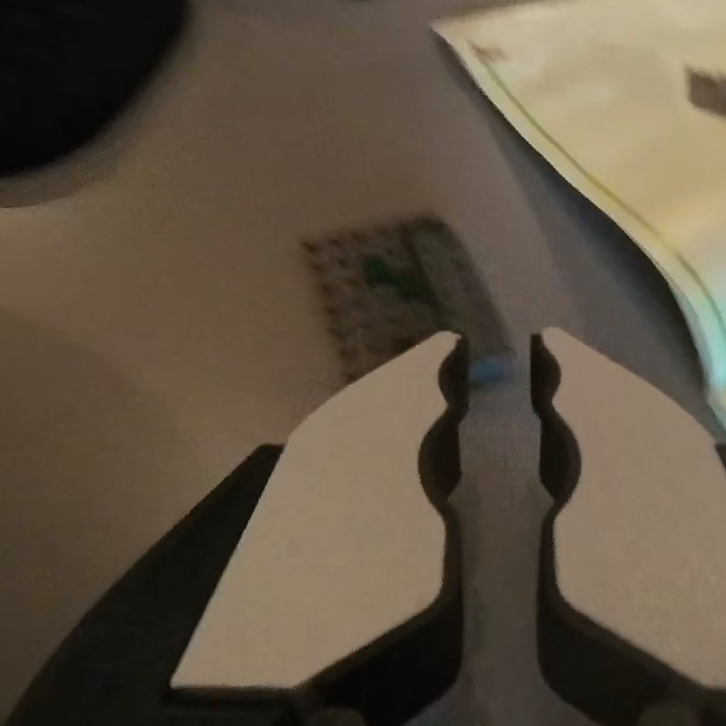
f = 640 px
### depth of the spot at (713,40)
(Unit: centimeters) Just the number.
26.4

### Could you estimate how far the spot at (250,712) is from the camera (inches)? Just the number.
2.5

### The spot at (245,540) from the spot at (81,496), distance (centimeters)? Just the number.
11.4

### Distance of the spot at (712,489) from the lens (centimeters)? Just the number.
7.8

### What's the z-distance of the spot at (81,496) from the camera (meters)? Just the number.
0.183

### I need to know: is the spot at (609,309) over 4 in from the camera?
Yep.

